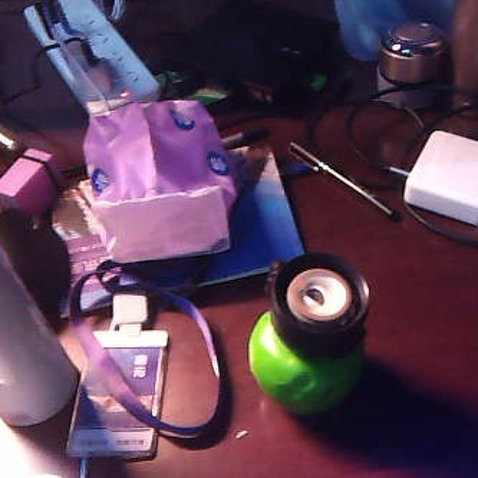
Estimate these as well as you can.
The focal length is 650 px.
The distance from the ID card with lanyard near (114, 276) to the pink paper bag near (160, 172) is 10.1cm.
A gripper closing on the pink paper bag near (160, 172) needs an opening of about 11.3cm.
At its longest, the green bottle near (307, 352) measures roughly 11.3cm.
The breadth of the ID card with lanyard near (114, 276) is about 9.6cm.
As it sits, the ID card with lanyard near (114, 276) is 1.5cm tall.
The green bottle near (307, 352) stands 11.5cm high.
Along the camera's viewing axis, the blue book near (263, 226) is 58.1cm out.
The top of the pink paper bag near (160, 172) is 9.6cm above the table.
